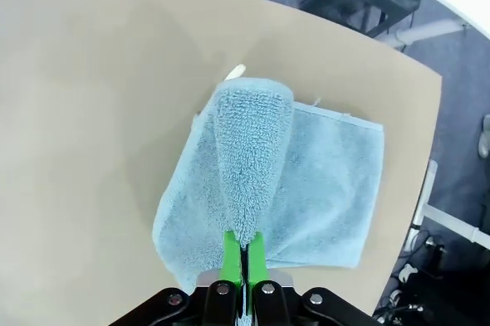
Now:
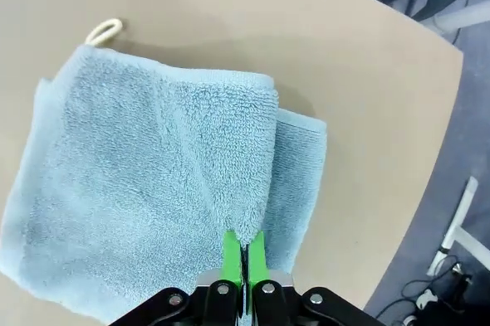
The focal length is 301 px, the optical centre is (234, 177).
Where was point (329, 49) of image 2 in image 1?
[374, 82]
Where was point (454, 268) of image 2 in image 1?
[427, 241]
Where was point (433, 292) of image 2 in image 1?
[412, 265]
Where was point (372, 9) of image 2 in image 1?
[393, 56]
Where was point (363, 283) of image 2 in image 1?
[401, 224]
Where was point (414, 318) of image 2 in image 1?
[399, 291]
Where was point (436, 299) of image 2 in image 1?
[416, 270]
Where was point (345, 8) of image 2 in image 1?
[379, 56]
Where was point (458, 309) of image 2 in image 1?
[437, 276]
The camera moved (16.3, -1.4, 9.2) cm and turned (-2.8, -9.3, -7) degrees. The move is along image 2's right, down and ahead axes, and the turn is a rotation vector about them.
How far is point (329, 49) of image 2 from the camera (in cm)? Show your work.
Match in image 1: (374, 82)
Lens distortion: too large to triangulate
Depth by eye: about 19.1 cm
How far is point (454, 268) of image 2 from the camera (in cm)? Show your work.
Match in image 1: (427, 241)
Lens distortion: too large to triangulate
Depth by eye: about 116.5 cm
